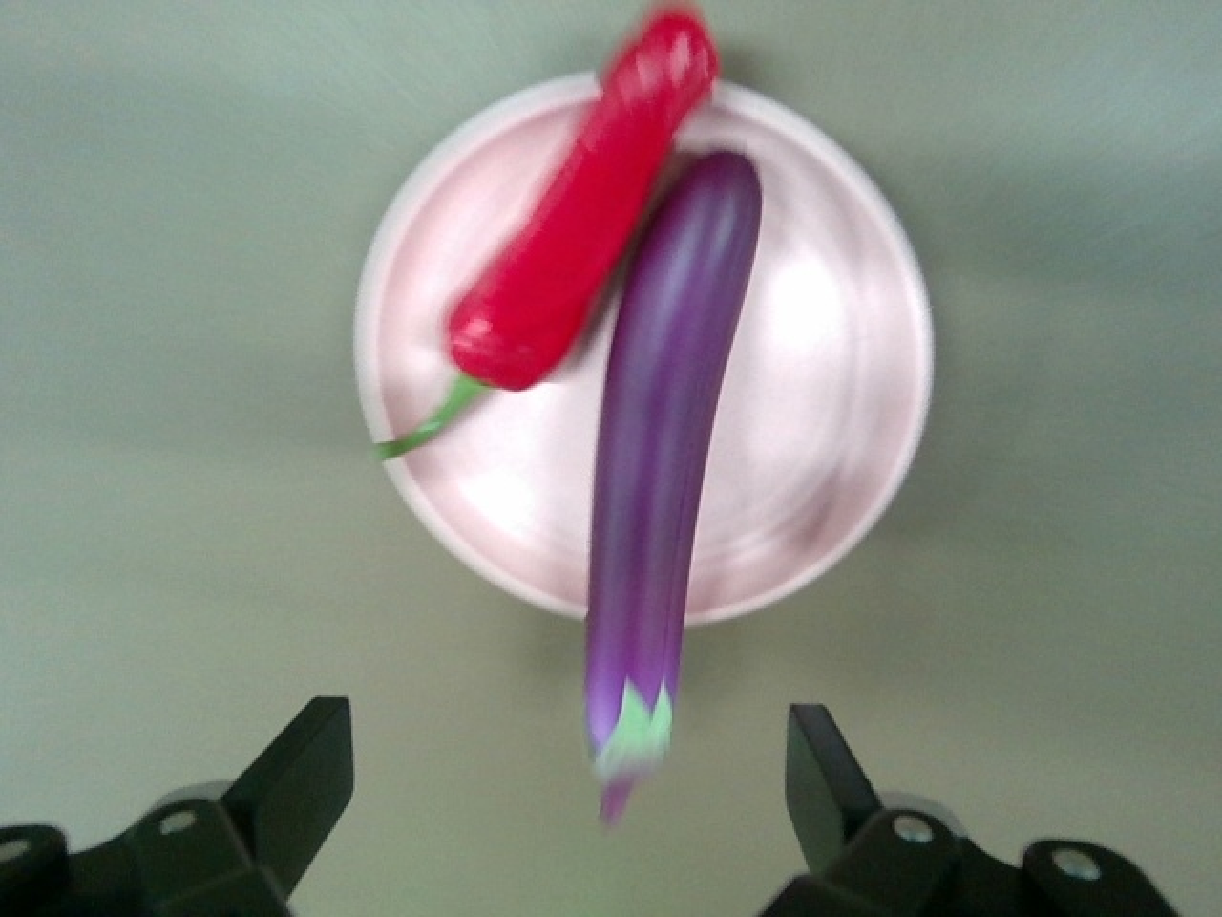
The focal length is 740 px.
Distance from camera: which is greater, the pink plate or the chili?
the pink plate
will need to grip the eggplant, how wide is it
3.7 centimeters
Please tell me the depth of the eggplant as seen from the camera.
24.2 centimeters
What is the real-world size of the eggplant at its longest?
22.1 centimeters
